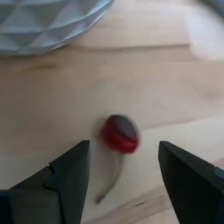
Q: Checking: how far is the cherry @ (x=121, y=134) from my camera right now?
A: 111 millimeters.
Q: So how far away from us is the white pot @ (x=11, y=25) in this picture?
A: 70 millimeters.
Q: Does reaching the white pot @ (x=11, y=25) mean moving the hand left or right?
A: Left.
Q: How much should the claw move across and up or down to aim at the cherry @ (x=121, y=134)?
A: 2 millimeters left; 7 millimeters up.
